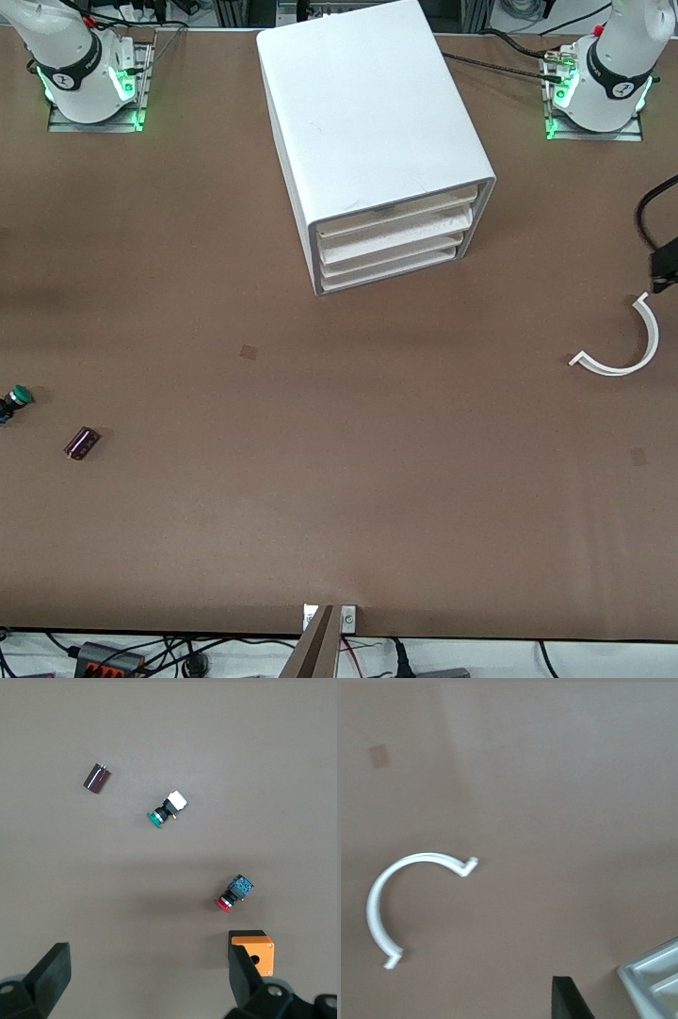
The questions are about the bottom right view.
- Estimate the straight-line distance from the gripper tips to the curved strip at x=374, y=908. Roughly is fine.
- The fingertips are 39 centimetres from the curved strip at x=374, y=908.
